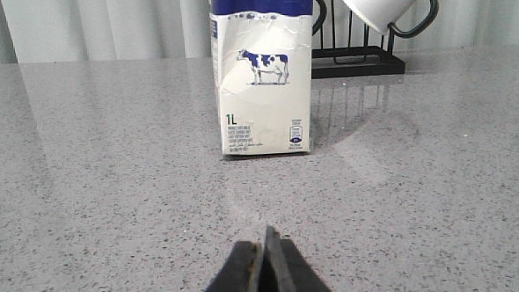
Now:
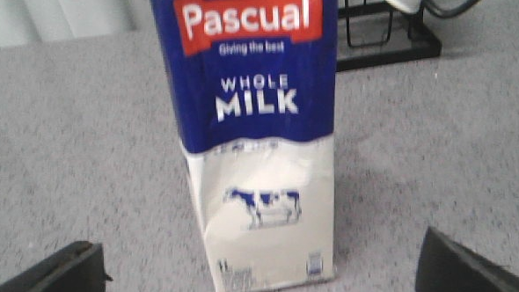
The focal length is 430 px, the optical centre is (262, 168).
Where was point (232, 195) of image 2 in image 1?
[243, 54]
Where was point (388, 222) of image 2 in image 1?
[353, 135]
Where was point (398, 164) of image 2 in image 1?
[364, 113]
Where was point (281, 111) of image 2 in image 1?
out of view
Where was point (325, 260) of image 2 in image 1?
[303, 130]
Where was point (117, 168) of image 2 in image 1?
[149, 112]
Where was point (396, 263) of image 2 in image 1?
[356, 149]
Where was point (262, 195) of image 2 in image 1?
[263, 56]
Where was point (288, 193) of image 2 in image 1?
[280, 56]
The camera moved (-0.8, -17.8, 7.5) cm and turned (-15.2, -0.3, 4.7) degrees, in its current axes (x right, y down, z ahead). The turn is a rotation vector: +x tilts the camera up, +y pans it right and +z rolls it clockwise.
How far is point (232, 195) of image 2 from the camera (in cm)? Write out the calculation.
In image 1: (243, 54)
Lens distortion: small
With the camera's turn undone = (243, 54) rotated by (15.2, 0.3, -4.7) degrees = (228, -78)
Parallax in y = -78 - 195 = -273 px
Pixels from centre = -78 - 168 = -246 px
Depth = (focal length × move down - pixels from centre × move ahead) / parallax = (430 × (-17.8) - (-246) × 7.5) / (-273) = (-7654 - (-1845)) / (-273) = -5809 / (-273) = 21.3 cm
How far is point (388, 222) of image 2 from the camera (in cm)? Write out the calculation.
In image 1: (353, 135)
Lens distortion: small
With the camera's turn undone = (353, 135) rotated by (15.2, 0.3, -4.7) degrees = (353, 7)
Parallax in y = 7 - 222 = -215 px
Pixels from centre = 7 - 168 = -161 px
Depth = (focal length × move down - pixels from centre × move ahead) / parallax = (430 × (-17.8) - (-161) × 7.5) / (-215) = (-7654 - (-1207.5)) / (-215) = -6446.5 / (-215) = 30.0 cm
